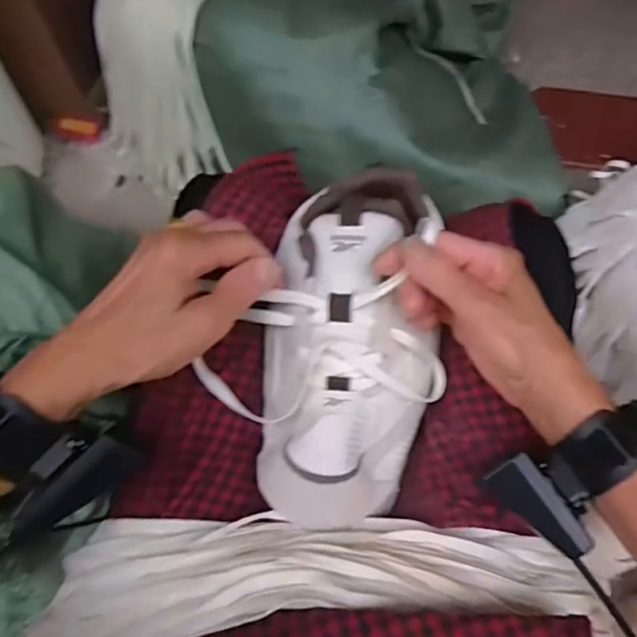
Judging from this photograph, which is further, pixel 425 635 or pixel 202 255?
pixel 202 255

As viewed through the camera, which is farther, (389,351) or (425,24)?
(425,24)

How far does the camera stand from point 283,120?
783 millimetres

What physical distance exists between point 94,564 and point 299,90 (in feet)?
2.004

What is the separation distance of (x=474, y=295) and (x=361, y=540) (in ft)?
0.563

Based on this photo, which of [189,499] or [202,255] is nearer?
[202,255]

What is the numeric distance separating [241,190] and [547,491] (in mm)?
305

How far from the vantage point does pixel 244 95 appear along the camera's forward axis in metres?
0.754

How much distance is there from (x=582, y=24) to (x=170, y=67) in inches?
38.51

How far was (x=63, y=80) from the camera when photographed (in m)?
1.078

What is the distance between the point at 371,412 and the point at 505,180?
562 millimetres

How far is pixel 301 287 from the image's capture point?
1.188 ft

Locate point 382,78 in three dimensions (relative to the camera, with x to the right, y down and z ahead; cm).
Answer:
(8.8, -31.2, 73.2)

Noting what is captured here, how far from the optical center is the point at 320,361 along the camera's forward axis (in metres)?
0.346

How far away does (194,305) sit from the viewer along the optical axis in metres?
0.316

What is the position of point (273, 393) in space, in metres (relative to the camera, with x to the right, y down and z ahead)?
(-0.031, 0.054, 0.388)

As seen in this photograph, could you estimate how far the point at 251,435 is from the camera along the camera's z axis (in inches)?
15.28

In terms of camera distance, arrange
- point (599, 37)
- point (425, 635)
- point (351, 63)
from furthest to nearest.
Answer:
point (599, 37) > point (351, 63) > point (425, 635)

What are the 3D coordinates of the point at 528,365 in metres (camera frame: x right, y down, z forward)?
(0.118, 0.026, 0.288)

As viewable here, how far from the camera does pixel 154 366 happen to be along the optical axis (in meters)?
0.311

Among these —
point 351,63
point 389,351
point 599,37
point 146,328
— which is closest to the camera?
point 146,328

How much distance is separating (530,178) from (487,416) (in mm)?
555

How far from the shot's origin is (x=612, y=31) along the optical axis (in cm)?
120.9
